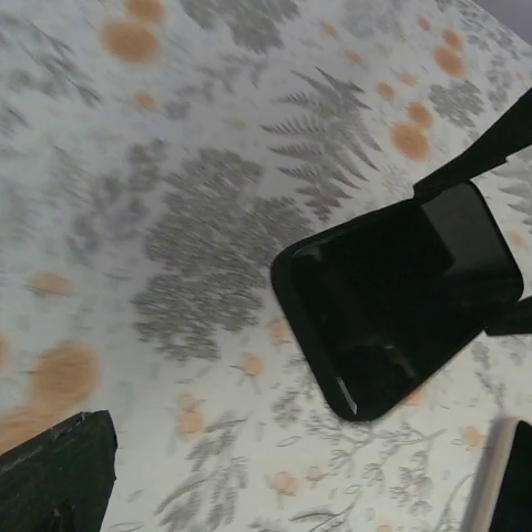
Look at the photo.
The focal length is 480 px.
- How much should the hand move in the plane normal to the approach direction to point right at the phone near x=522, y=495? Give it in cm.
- Shift 12.5 centimeters to the right and 20.4 centimeters down.
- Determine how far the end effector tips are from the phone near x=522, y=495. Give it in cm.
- 28.4 centimeters away.
